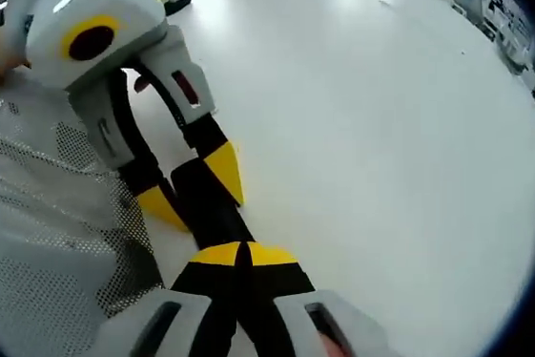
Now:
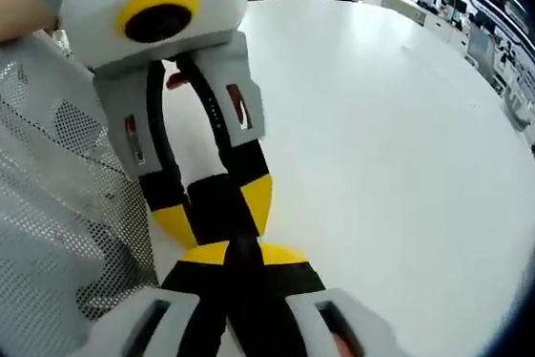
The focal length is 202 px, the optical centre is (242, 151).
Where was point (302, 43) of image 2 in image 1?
[277, 14]
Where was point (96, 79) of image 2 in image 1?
[70, 96]
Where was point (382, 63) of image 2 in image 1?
[363, 21]
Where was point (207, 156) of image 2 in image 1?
hidden
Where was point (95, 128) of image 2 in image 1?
[87, 139]
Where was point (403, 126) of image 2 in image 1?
[390, 82]
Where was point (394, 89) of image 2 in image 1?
[377, 45]
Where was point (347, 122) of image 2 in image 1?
[329, 85]
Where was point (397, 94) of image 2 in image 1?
[381, 51]
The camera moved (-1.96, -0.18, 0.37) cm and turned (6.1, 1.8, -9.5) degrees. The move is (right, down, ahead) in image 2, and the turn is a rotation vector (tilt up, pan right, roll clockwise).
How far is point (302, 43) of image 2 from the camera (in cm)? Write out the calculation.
In image 1: (277, 14)
Lens distortion: too large to triangulate
Estimated depth ≈ 32.2 cm
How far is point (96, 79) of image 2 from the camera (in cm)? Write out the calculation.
In image 1: (70, 96)
Lens distortion: too large to triangulate
Estimated depth ≈ 7.7 cm
